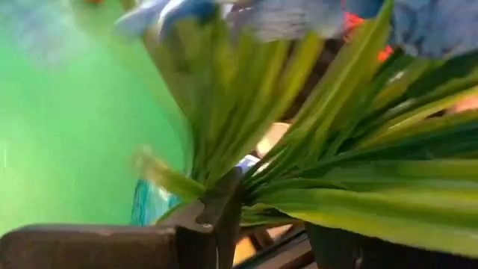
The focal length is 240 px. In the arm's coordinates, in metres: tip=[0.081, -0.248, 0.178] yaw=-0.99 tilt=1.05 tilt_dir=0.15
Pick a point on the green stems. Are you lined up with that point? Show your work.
Green stems: pixel (299, 161)
Where the gripper would land if it went straight down: (263, 179)
Gap right in the image: about 0.009 m
Gap up in the image: about 0.006 m
Image right, in the arm's axes = (cos(yaw), sin(yaw)) = (cos(-0.99), sin(-0.99)) = (0.549, -0.836)
Image up, in the arm's axes = (-sin(yaw), cos(yaw)) = (0.836, 0.549)
Move = gap right * image right + gap up * image up = 0.009 * (0.549, -0.836) + 0.006 * (0.836, 0.549) = (0.010, -0.004) m
New position = tip + move = (0.081, -0.248) + (0.010, -0.004) = (0.091, -0.252) m
Distance to move = sqrt(0.010^2 + (-0.004)^2) = 0.011 m
Lined up (within 0.02 m)? 0.011 < 0.02, so yes
